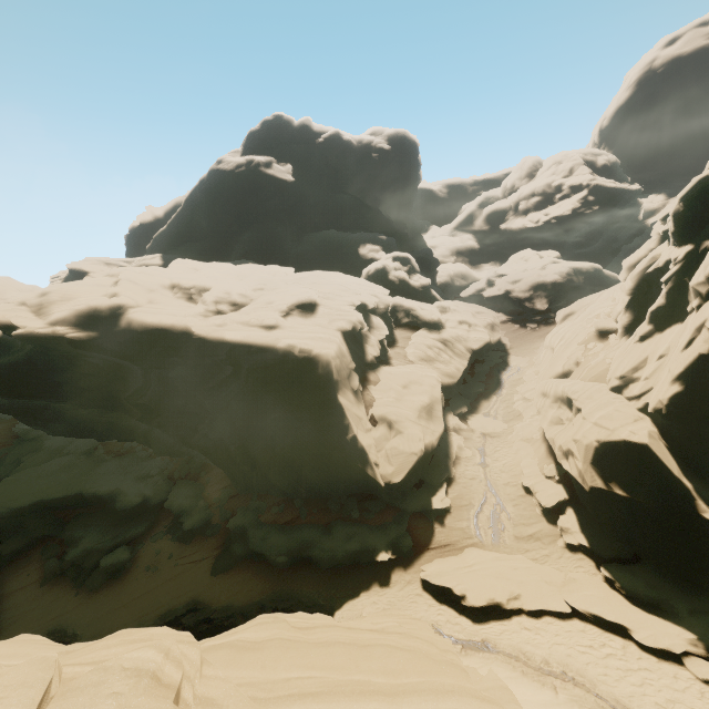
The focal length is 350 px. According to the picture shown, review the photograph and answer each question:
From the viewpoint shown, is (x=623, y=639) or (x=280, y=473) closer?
(x=623, y=639)

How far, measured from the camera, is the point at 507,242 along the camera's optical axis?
76.3 metres

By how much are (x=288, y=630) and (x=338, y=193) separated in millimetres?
63196

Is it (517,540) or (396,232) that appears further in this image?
(396,232)

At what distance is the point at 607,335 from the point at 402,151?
182ft

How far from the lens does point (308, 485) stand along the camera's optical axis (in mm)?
18234

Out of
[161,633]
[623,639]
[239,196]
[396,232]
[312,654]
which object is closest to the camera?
[161,633]

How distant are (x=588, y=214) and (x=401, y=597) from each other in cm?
6471

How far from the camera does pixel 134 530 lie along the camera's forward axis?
2347 centimetres

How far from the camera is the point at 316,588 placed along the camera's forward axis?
53.1 feet

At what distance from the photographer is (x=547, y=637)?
12805 mm

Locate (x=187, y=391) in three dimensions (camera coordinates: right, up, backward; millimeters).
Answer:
(-10288, -2290, -21875)

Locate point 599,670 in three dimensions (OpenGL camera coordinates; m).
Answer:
(7.88, -10.16, -11.39)

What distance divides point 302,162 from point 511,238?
45128mm

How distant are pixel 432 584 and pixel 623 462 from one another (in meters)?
9.88

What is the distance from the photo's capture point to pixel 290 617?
1039 centimetres

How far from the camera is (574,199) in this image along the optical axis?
59.9m

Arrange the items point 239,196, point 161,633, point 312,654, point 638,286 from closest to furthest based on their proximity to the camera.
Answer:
point 161,633
point 312,654
point 638,286
point 239,196

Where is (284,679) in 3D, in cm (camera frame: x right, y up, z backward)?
(-140, -648, -707)

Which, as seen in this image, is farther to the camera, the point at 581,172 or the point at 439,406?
the point at 581,172

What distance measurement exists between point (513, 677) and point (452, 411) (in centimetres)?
1773

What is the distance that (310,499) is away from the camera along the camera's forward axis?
1989cm

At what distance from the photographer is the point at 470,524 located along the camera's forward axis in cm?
1836
